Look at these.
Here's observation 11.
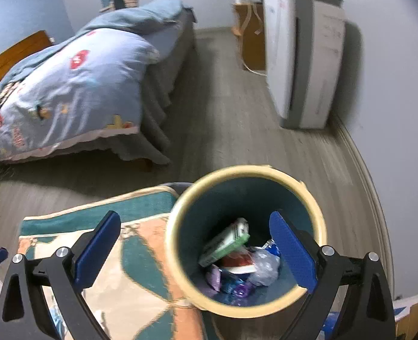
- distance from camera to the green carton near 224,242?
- ~389 mm
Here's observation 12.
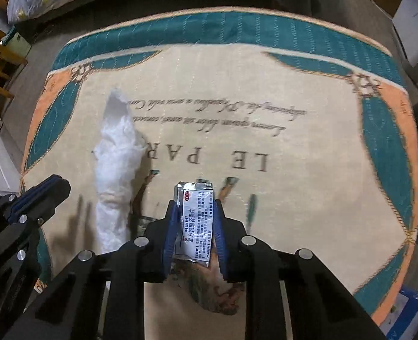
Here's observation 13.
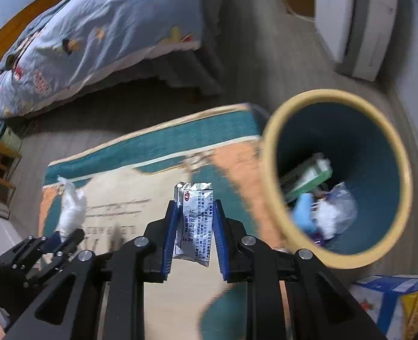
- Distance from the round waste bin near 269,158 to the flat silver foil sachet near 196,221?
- ~137 mm
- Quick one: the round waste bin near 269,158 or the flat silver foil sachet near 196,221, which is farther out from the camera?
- The round waste bin
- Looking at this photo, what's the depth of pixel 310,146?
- ~332 mm
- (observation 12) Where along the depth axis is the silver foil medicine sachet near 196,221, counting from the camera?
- ~120 mm
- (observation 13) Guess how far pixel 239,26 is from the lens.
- ~808 mm
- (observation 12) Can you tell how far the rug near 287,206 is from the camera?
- ~122 mm
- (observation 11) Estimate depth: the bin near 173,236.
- ~277 mm
